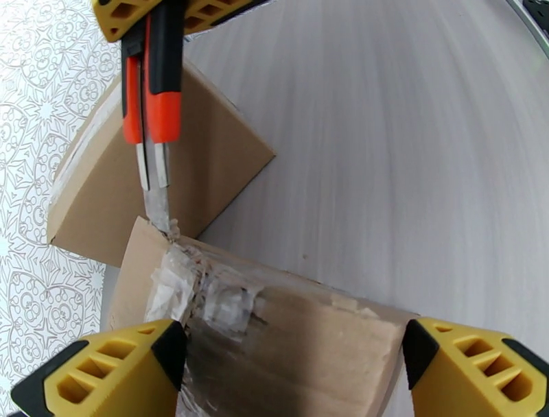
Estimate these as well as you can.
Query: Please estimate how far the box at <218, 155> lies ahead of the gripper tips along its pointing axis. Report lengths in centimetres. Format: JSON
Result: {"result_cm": 20.3}
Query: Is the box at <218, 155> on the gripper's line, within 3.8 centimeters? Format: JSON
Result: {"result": false}
